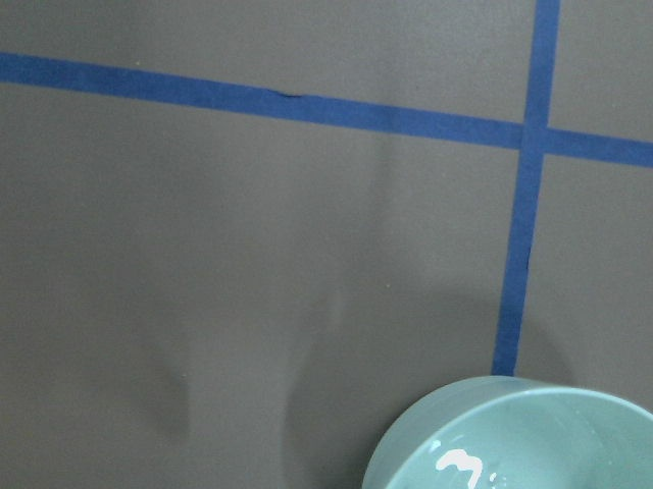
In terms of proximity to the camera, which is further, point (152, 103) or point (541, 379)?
point (541, 379)

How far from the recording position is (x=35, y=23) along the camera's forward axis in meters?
0.159

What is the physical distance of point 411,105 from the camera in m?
0.174

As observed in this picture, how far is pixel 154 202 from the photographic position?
167 mm

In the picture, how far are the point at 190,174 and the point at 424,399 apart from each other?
0.117 metres

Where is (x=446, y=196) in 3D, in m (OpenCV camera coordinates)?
(0.045, -0.019, 0.178)

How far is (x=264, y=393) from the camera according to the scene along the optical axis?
175 millimetres

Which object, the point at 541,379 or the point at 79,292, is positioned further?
the point at 541,379

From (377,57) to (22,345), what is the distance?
0.531 ft

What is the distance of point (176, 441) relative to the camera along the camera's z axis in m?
0.173

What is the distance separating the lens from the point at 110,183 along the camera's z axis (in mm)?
165

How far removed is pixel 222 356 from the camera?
0.173 m

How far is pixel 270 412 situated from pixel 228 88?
0.119 metres

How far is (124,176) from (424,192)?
0.108 m

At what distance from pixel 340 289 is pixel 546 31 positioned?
12.5 cm

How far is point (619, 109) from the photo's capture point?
183mm

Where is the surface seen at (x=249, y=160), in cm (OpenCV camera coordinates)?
(-2.8, -3.1, 16.9)

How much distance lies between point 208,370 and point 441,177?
0.112 meters

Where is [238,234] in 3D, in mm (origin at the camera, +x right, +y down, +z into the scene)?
(-32, -4, 170)

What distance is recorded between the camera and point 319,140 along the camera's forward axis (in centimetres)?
17.1
